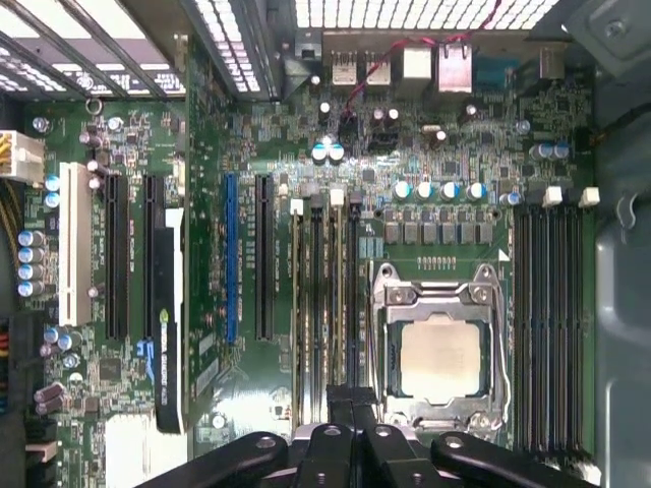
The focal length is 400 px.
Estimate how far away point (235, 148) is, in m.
0.226
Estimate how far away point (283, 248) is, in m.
0.225
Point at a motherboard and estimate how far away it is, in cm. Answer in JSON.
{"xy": [262, 254], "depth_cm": 22.2}
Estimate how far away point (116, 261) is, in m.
0.214
